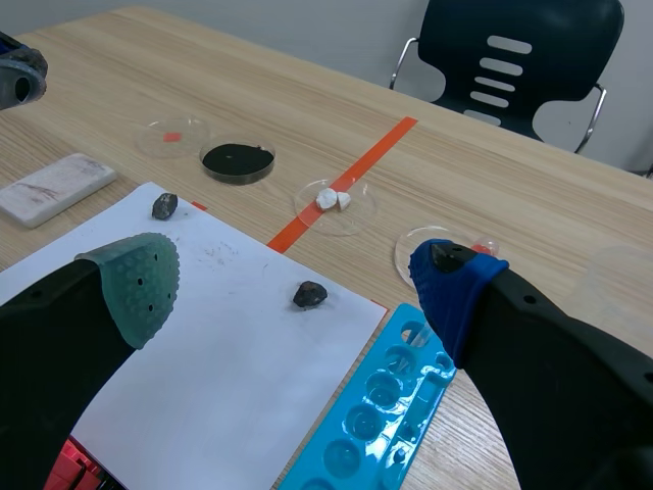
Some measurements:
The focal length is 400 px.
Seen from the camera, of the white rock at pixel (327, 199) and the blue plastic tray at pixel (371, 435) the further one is the white rock.
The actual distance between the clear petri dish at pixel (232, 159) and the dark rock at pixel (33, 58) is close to 24 cm.
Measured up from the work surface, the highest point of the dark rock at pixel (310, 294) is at 2 cm.
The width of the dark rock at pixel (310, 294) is 2 cm.
